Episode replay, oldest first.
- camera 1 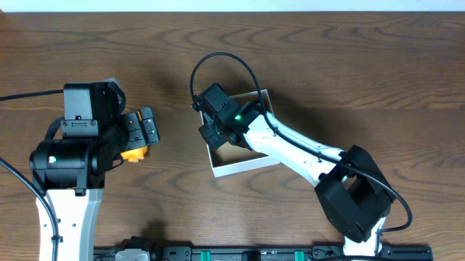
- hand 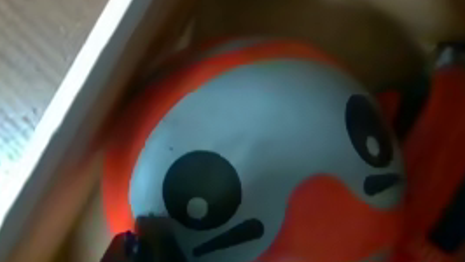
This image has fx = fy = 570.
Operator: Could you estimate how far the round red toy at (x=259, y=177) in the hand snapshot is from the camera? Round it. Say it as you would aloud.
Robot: ten centimetres
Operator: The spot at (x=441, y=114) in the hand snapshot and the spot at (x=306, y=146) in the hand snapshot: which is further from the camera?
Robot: the spot at (x=441, y=114) in the hand snapshot
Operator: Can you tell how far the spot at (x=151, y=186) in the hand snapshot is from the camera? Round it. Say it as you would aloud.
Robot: ten centimetres
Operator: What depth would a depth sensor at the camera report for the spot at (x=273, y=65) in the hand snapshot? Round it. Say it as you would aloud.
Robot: eleven centimetres
